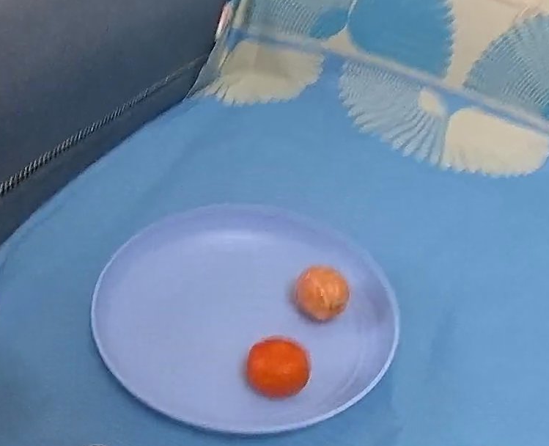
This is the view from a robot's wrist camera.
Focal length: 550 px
Prompt: From where this photo was taken, how far away is the surface at (282, 176)? Spell it out.
Response: fifty-two centimetres

Prompt: Depth of the surface at (69, 397) from the viewer? Spell it out.
Response: thirty centimetres

Prompt: What distance separates the deep orange mandarin at (276, 367) from the camera? Spell it out.
Response: thirty-one centimetres

Prompt: For the surface at (331, 277) and the surface at (341, 387), whose distance to the camera is larger?
Response: the surface at (331, 277)

Prompt: Which is nearer in depth, the pale blue plate at (183, 290) or the surface at (317, 217)?
Response: the pale blue plate at (183, 290)

